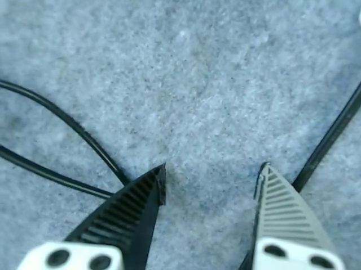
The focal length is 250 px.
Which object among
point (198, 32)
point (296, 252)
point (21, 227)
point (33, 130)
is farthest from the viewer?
point (21, 227)

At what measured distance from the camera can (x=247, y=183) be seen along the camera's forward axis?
123 mm

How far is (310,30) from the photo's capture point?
0.095 meters

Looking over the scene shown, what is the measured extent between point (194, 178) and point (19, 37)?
98 millimetres

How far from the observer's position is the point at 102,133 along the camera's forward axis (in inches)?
4.72

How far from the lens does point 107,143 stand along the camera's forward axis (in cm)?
12.2

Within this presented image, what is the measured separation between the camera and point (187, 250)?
0.145 m

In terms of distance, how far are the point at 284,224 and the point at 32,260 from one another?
0.078 m

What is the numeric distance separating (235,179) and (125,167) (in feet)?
0.177

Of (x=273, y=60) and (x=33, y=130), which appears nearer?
(x=273, y=60)

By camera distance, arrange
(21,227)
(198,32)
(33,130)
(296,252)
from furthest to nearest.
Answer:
(21,227)
(33,130)
(198,32)
(296,252)

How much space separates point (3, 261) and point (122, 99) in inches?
5.44

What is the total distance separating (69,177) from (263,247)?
0.326 feet

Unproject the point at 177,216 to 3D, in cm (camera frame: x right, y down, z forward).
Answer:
(-0.2, 4.3, 13.6)

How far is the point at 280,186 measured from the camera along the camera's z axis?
0.104 meters

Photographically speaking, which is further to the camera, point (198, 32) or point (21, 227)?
point (21, 227)

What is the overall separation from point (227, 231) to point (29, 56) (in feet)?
0.415

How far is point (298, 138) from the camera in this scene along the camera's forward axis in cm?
11.2

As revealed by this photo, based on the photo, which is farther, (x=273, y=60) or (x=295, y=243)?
(x=273, y=60)

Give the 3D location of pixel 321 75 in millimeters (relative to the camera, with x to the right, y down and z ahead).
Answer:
(55, -24, 100)

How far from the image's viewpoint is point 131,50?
10.4cm

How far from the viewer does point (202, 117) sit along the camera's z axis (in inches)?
4.42

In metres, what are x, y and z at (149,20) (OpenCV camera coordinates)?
(-0.012, -0.044, 0.099)
